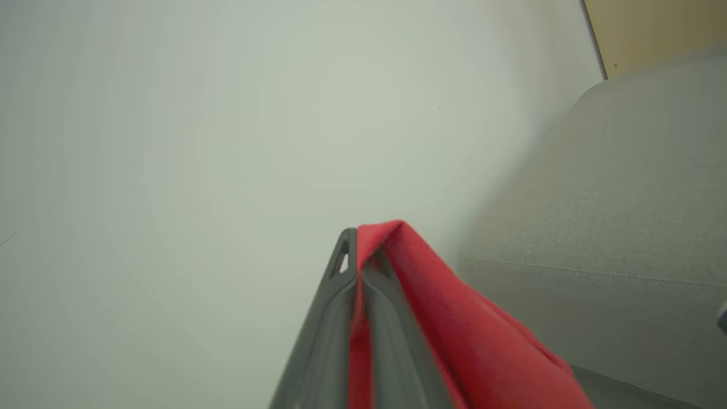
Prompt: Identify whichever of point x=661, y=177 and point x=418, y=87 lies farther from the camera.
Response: point x=418, y=87

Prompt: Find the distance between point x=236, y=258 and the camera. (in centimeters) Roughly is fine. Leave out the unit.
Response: 59

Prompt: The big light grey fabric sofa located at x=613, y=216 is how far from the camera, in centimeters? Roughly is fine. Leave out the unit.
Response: 44

